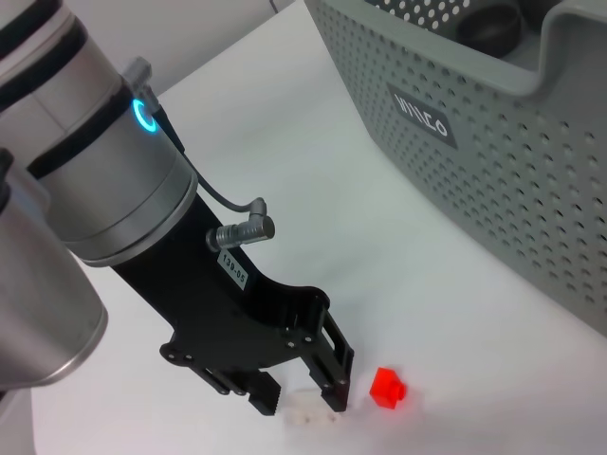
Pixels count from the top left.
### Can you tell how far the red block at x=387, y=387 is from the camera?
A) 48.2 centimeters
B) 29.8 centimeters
B)

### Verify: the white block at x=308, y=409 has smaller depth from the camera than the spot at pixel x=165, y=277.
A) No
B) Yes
A)

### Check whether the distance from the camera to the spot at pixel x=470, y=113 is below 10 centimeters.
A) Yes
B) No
B)

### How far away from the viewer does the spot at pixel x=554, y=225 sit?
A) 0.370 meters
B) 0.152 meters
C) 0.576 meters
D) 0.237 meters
D)

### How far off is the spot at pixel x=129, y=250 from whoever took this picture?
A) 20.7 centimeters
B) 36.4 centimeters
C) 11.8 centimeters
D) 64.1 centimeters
A)

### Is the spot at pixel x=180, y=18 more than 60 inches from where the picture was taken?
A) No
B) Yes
A)

